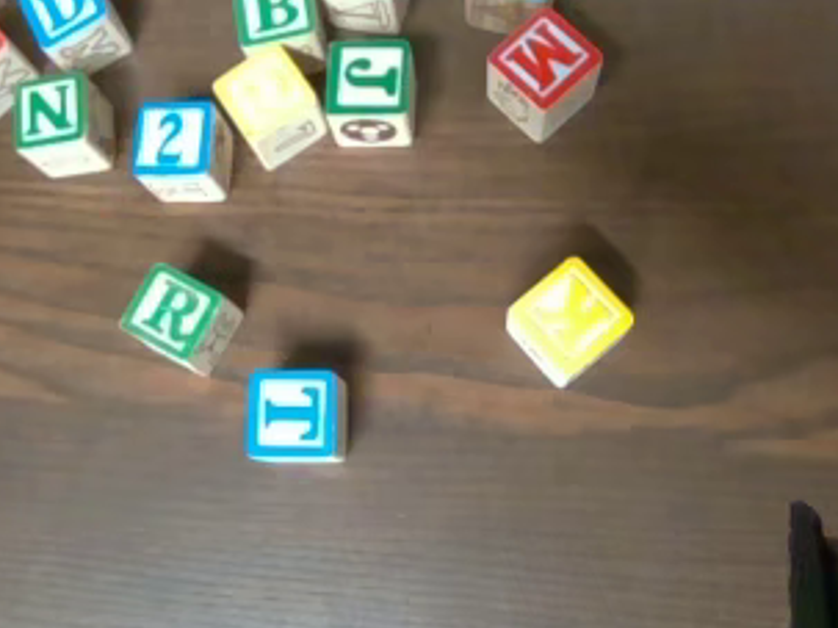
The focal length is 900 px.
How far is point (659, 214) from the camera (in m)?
0.329
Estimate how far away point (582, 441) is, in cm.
31.8
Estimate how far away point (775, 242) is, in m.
0.320
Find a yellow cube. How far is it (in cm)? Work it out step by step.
Location: (571, 319)
Edges: (528, 355), (607, 285)
Span in the image = sqrt((607 - 528)^2 + (355 - 285)^2) = 106 px
Physical span ≈ 3.5 cm
Depth = focal length * physical span / span in the image = 900 * 3.5 / 106 = 29.7 cm
